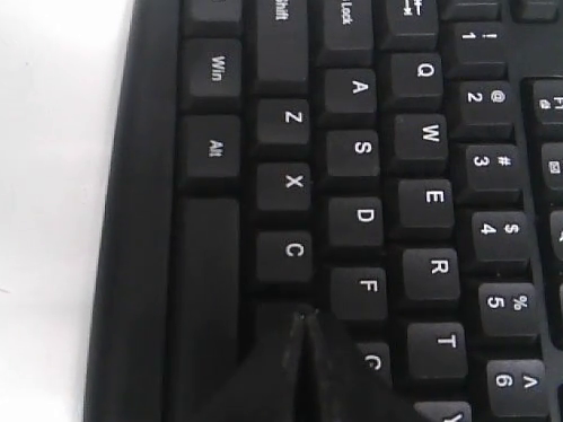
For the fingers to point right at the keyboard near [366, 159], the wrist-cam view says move up.
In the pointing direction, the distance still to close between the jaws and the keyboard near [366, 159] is 51 mm.
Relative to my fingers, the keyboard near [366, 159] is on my right.
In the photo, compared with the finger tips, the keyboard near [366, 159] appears higher.
